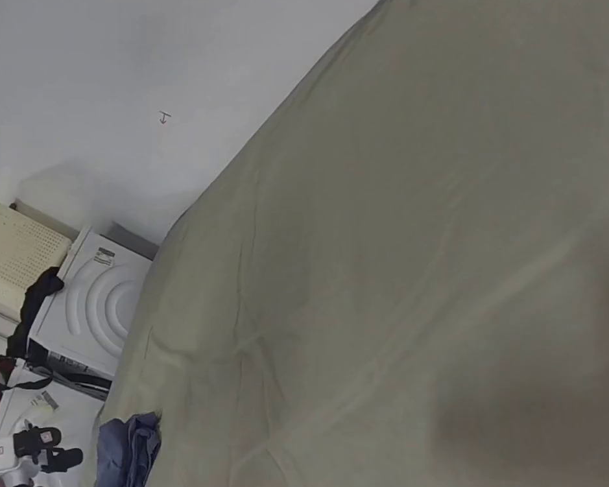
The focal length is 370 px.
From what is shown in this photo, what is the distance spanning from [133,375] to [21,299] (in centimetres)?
96.1

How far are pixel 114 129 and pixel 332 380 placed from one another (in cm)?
128.8

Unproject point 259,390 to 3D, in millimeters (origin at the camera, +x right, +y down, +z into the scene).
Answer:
(-40, 130, 309)

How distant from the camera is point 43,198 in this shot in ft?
4.726

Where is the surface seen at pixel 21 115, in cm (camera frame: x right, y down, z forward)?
(-105.0, -57.4, 111.7)

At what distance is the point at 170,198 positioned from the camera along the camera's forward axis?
1.422 m

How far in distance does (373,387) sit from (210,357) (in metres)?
0.282

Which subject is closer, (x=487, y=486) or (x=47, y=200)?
(x=487, y=486)

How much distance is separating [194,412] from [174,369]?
0.157 m

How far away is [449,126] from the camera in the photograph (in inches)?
11.71

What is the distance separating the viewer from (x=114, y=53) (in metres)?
0.989

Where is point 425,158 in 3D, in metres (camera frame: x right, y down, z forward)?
(0.101, -0.074, 0.300)

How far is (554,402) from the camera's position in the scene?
0.127 metres

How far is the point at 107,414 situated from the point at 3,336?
1341 millimetres

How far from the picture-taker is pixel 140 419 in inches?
19.02

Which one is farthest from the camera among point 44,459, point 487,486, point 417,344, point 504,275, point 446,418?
point 44,459

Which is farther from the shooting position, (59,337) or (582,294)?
(59,337)

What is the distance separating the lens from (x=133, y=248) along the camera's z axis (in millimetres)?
1658

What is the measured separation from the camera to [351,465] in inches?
7.44

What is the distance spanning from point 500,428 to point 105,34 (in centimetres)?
129.4

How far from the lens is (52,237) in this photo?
1.446 metres

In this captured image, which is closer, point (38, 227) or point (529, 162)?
point (529, 162)

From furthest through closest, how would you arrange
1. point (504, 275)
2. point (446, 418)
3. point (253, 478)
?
point (253, 478) > point (504, 275) > point (446, 418)
